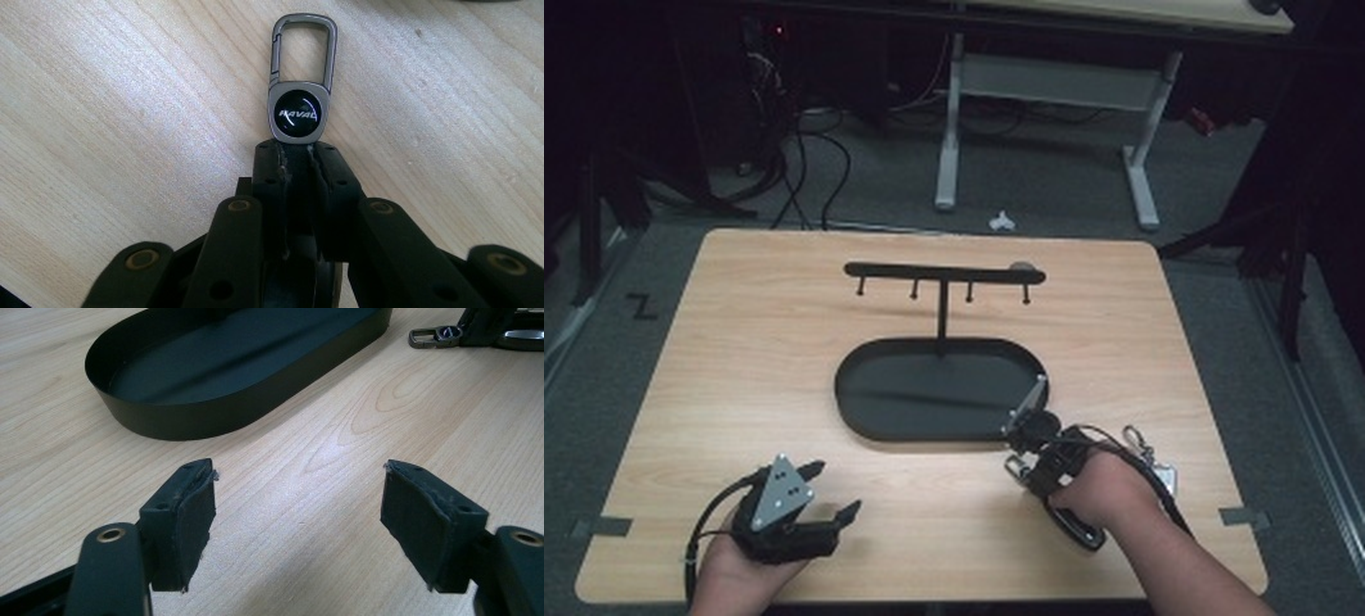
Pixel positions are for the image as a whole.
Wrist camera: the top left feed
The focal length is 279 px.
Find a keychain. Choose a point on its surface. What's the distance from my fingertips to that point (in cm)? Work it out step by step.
Where the fingertips would meet: pixel (293, 175), depth ≈ 11.2 cm
Keychain: pixel (296, 96), depth ≈ 7.9 cm
Ahead = object depth - fingertip depth = 7.9 - 11.2 = -3.3 cm
Right of the fingertips ≈ -0.2 cm
Down from the fingertips ≈ -2.5 cm
Distance = √(ahead² + right² + down²) = √((-3.3)² + (-0.2)² + (-2.5)²) = 4.1 cm
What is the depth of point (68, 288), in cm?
12.4
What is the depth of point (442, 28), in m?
0.095
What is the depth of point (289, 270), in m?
0.083
